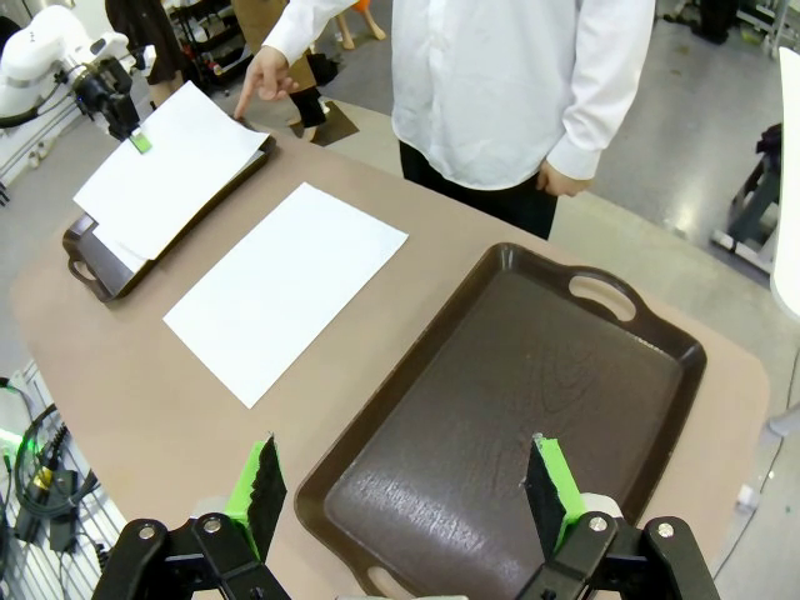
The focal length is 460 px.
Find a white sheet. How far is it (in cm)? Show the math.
Location: (268, 299)
Opposite edges: (205, 365), (351, 208)
Apparent size = sqrt((351 - 205)^2 + (365 - 208)^2) = 214 px
True size ≈ 30.6 cm
Depth = focal length * true size / apparent size = 460 * 30.6 / 214 = 65.8 cm
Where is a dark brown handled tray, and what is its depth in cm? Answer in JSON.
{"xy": [415, 496], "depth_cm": 42.6}
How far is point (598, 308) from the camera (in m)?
0.47
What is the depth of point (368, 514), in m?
0.43
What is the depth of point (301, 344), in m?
0.56
